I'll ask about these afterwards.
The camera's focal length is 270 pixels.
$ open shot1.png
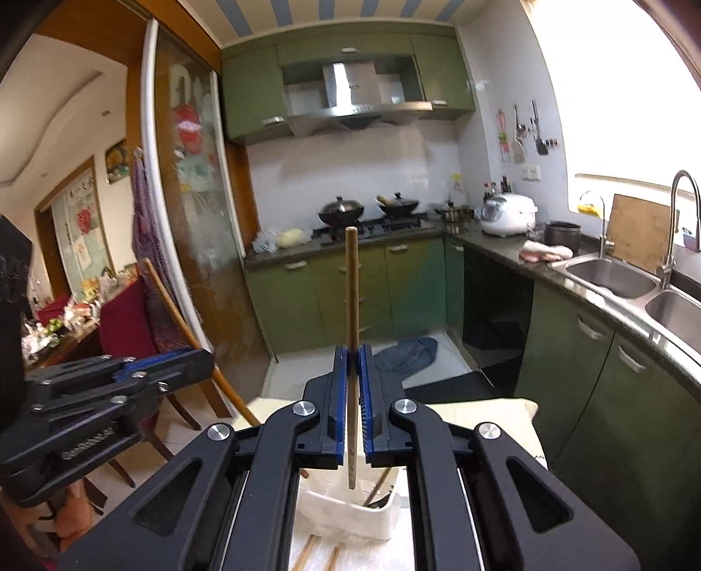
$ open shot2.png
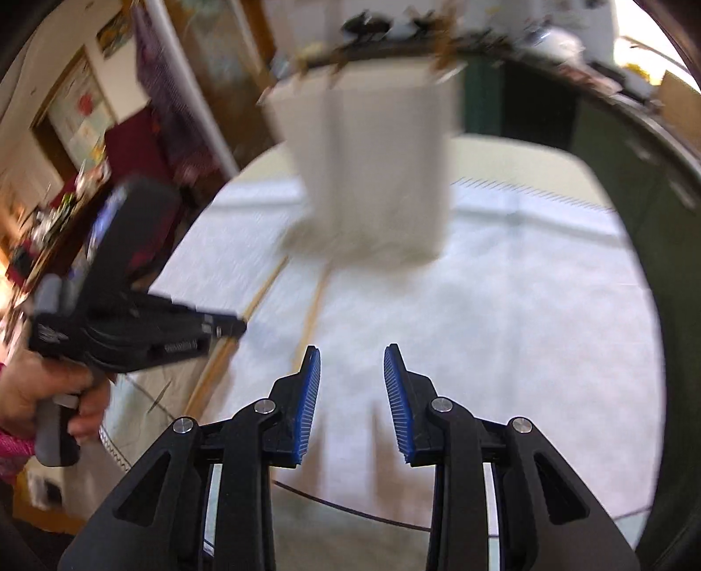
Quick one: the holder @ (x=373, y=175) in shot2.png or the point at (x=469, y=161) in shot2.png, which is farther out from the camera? The point at (x=469, y=161) in shot2.png.
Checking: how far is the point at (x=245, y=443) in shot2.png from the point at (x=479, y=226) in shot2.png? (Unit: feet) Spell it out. One foot.
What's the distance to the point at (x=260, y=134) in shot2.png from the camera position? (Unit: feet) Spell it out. Four feet.
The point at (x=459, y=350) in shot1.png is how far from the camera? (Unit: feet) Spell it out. Six feet.
